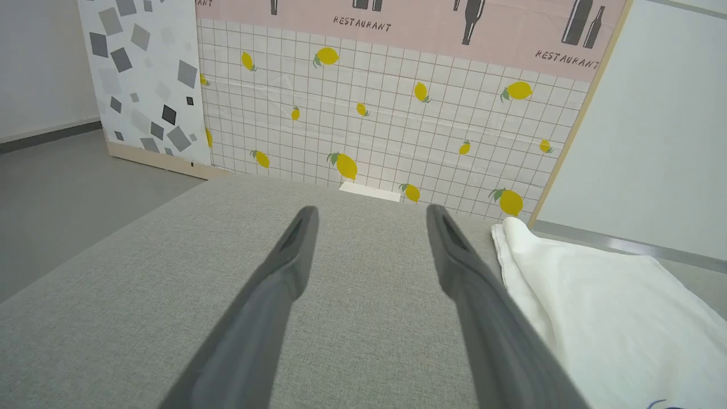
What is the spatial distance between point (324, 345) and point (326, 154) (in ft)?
2.804

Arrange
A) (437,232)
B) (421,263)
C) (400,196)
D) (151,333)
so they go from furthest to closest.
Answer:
(400,196)
(421,263)
(151,333)
(437,232)

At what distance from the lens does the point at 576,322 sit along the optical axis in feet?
0.987

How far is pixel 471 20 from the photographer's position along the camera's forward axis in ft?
2.538

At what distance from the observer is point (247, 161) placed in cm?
114.4

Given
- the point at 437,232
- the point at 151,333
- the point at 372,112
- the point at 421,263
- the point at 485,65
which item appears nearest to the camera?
the point at 437,232

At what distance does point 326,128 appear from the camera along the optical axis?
3.293ft

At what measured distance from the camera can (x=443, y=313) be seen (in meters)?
0.294

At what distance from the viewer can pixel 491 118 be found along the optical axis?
2.857 ft

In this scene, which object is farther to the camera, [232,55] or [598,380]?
[232,55]

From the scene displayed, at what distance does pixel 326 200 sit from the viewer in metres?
0.488

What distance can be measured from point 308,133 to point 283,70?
0.223 metres

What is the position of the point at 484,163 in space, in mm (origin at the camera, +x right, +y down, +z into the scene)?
(412, -103, 936)

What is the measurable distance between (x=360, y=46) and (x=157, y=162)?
3.475 ft

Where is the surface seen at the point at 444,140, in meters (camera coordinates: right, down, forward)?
(0.276, -0.182, 0.931)

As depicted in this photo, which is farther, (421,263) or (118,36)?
(118,36)

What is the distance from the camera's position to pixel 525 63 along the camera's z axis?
790mm

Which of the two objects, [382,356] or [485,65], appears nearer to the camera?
[382,356]

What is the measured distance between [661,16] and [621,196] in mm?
613

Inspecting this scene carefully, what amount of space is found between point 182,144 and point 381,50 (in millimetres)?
918

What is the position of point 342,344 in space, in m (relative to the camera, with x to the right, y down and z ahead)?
(-0.017, 0.138, 0.253)

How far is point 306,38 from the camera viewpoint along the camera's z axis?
2.904ft

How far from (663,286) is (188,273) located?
2.087 feet
